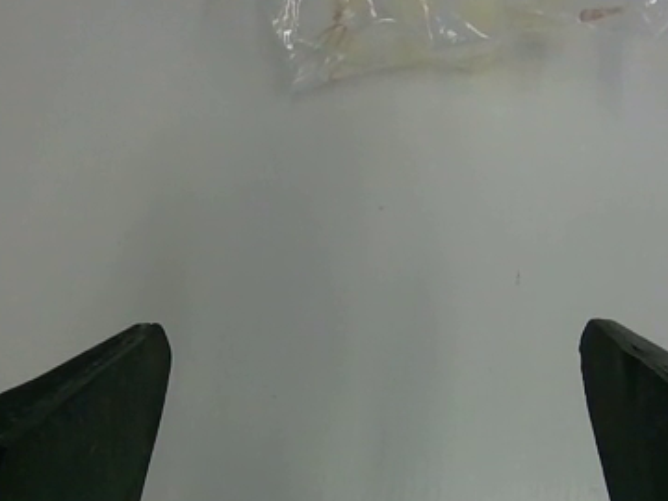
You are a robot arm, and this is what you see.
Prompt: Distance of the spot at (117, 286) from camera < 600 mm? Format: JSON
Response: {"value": true}

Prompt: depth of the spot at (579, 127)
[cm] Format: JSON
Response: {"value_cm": 43.1}

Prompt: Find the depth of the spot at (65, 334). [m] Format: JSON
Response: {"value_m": 0.372}

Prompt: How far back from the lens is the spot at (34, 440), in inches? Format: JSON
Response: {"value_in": 3.7}

